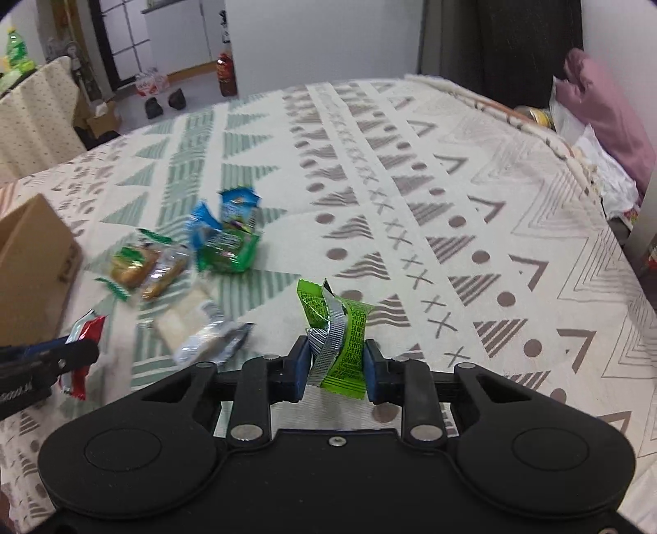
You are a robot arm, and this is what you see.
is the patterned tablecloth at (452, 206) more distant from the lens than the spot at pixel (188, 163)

No.

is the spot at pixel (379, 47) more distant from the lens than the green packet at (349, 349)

Yes.

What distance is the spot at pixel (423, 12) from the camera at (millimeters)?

Close to 1069 mm.

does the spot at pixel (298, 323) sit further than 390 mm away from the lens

No.

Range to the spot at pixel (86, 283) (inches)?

Roughly 10.1 in from the viewpoint.

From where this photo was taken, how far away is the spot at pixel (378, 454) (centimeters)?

Estimated at 5.1 cm.

